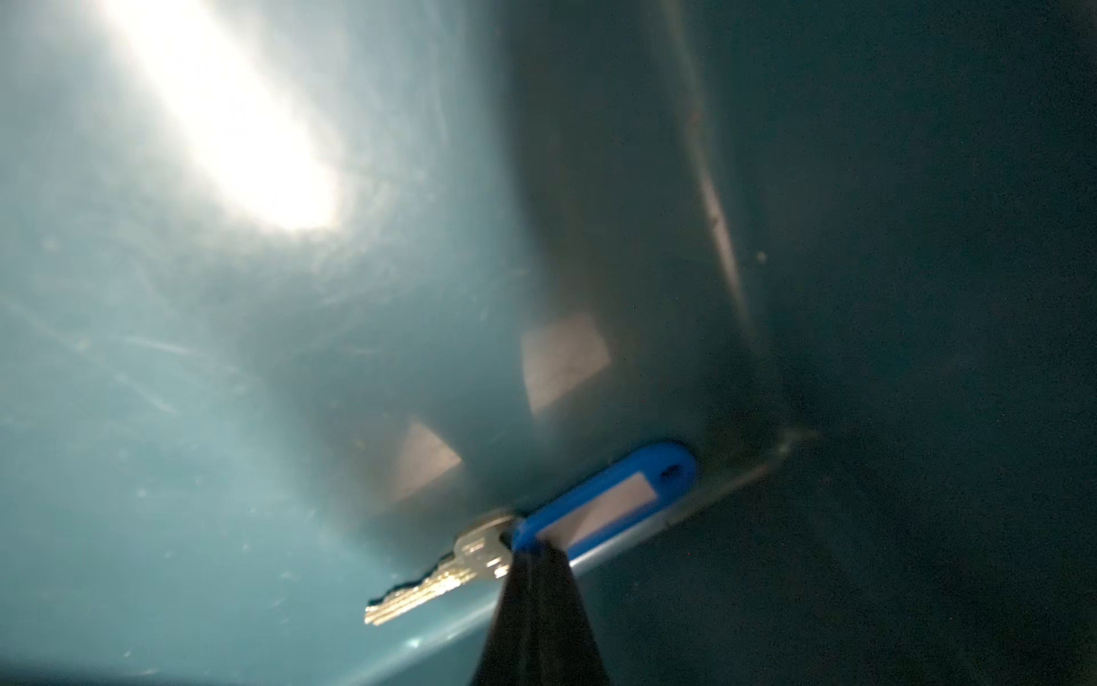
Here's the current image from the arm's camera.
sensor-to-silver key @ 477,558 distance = 9.8 cm
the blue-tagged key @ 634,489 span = 4.0 cm
